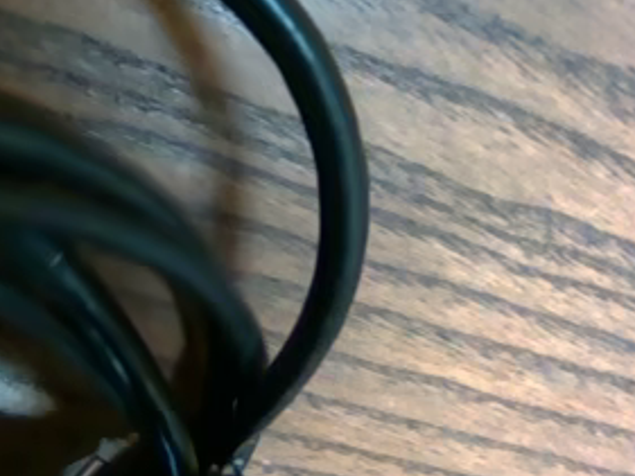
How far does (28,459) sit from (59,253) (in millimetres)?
32

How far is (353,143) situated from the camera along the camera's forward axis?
8.2 centimetres

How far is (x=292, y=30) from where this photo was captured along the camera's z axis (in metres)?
0.075

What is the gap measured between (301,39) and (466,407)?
68 millimetres

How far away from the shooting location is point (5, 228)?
7.3cm

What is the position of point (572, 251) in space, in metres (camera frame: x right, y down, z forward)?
(0.036, 0.002, 0.113)

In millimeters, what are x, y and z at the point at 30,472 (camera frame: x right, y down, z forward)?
(-38, 31, 92)

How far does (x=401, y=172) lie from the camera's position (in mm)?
96

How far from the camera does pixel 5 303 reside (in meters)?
0.079

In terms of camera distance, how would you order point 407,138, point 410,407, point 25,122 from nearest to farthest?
point 25,122
point 407,138
point 410,407

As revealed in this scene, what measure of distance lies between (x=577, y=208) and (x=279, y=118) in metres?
0.048

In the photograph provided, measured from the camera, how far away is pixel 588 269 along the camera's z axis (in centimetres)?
11.6

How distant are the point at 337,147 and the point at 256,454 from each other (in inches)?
1.97

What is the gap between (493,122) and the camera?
98 millimetres

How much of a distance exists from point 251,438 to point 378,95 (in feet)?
0.154

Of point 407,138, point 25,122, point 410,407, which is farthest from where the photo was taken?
point 410,407

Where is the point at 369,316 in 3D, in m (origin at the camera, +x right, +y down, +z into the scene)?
(0.007, 0.011, 0.104)

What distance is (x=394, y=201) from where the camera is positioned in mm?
97

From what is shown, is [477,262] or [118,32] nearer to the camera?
[118,32]

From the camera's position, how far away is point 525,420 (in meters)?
0.126

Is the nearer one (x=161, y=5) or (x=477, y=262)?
(x=161, y=5)

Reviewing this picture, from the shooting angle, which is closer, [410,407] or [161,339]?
[161,339]

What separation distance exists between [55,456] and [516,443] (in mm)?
75
